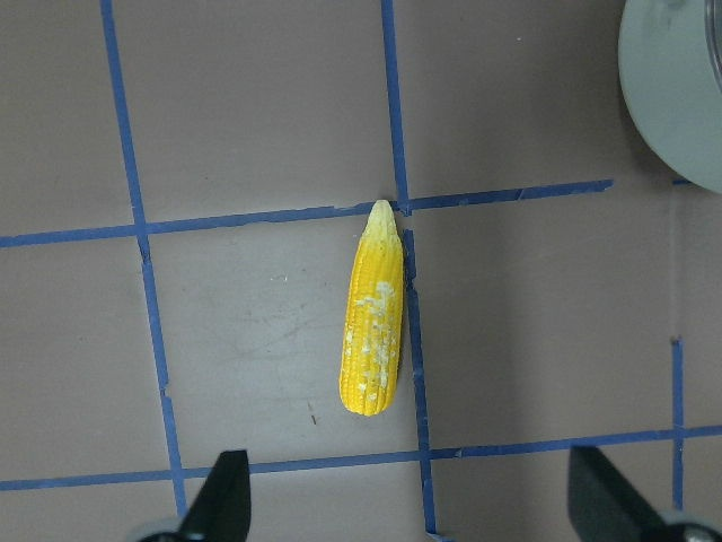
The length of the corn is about 186 mm.
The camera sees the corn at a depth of 442 mm.
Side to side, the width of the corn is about 48 mm.
